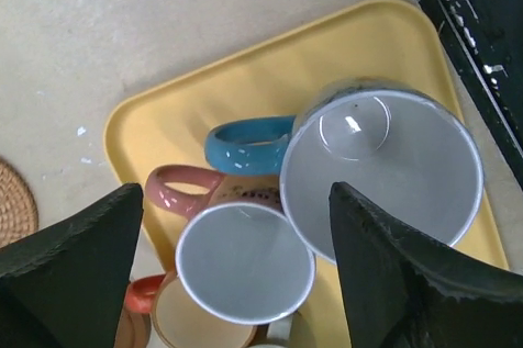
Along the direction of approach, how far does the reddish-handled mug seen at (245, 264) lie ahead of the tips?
approx. 2.4 cm
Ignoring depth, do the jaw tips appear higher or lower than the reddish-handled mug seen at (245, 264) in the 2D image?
higher
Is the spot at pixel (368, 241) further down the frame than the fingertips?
yes
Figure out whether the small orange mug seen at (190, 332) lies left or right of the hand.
left
